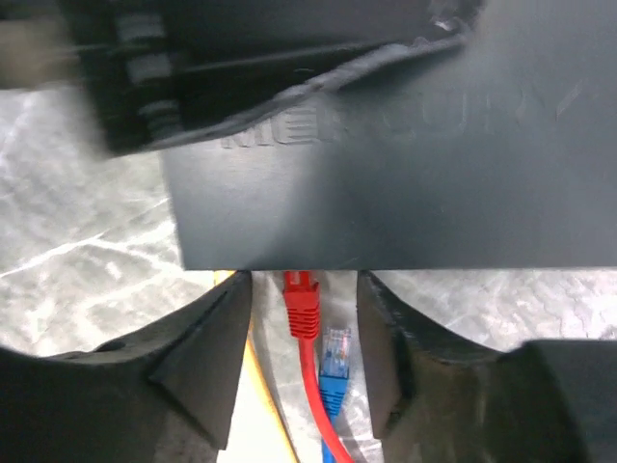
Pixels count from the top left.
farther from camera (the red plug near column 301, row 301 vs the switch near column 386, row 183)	The red plug.
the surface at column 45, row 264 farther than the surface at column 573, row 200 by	7.5 cm.
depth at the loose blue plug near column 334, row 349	17.0 cm.
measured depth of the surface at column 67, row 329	19.8 cm.
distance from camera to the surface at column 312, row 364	15.8 cm.
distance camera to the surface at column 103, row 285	18.5 cm.
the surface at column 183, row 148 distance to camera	12.6 cm.
